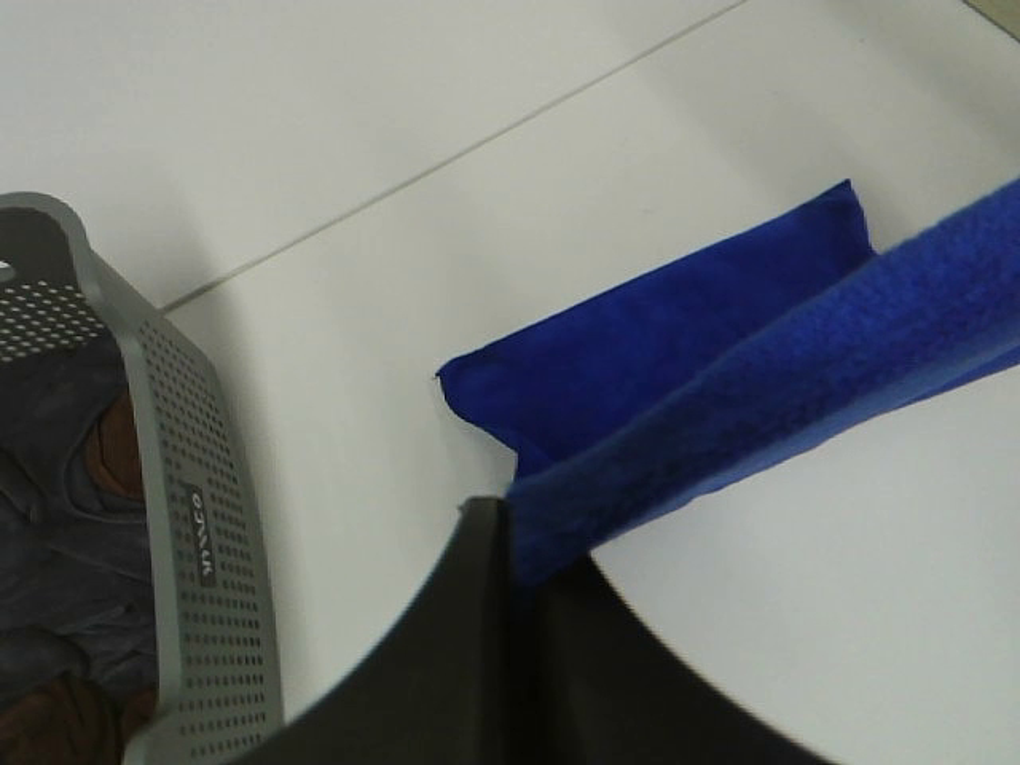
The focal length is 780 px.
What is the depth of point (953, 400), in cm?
52.5
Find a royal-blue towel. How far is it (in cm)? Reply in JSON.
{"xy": [561, 383], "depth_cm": 55.2}
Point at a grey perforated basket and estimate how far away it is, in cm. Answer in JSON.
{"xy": [220, 705], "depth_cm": 39.7}
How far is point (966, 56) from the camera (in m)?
0.63
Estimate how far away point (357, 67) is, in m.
0.68
